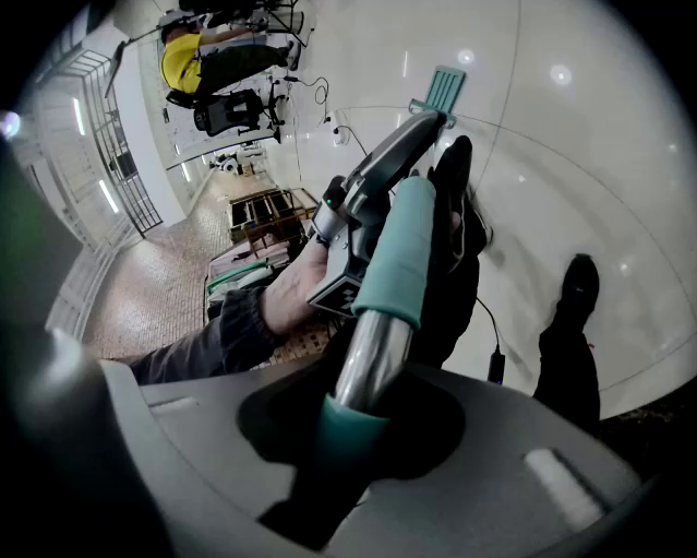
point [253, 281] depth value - 126.5 centimetres
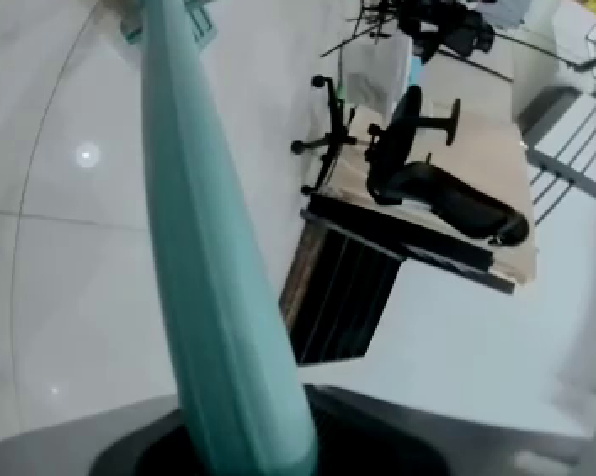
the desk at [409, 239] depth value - 159.5 centimetres
